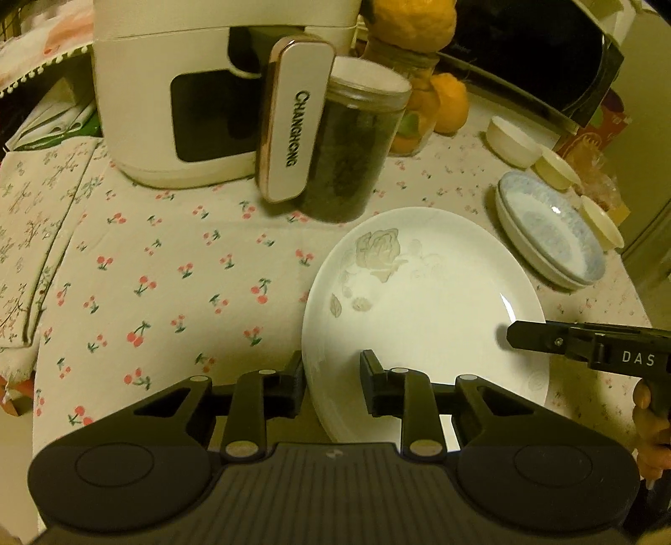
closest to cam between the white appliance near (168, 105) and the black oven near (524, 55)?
white appliance
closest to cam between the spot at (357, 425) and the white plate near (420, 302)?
spot at (357, 425)
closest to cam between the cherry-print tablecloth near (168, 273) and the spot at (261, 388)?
spot at (261, 388)
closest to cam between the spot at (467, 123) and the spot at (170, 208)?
spot at (170, 208)
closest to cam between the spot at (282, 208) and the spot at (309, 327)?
spot at (309, 327)
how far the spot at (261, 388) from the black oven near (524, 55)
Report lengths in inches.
23.2
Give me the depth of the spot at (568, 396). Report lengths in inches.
7.8
